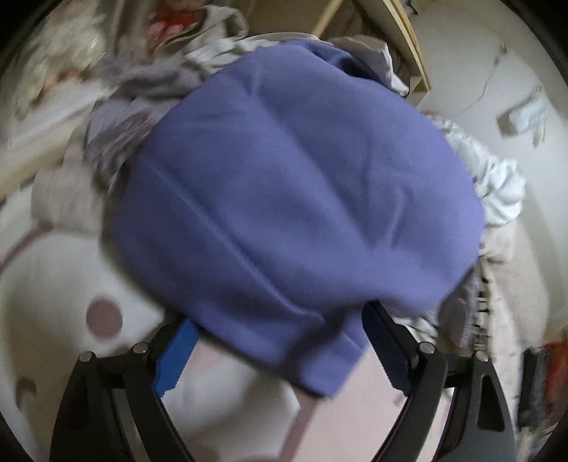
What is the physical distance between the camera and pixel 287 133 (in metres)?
0.094

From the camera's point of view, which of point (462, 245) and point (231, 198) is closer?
point (231, 198)

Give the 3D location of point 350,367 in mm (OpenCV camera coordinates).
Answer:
(46, 82, 123)

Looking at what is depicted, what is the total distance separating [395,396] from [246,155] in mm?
210

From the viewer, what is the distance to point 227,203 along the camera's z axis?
88mm

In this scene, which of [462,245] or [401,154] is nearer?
[401,154]

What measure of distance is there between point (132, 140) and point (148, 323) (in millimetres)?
108

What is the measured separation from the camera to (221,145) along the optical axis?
86 mm

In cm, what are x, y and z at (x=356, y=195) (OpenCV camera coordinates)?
(3.6, -2.3, 10.0)

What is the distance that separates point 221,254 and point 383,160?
0.300 feet

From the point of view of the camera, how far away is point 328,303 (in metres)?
0.104

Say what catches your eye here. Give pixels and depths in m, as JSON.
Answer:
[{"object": "purple garment", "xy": [294, 192], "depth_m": 0.092}]

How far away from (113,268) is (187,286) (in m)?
0.053

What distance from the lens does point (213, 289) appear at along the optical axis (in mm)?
93

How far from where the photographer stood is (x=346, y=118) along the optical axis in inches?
3.73

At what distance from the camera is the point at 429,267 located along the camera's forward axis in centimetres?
11.8

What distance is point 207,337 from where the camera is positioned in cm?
10.6
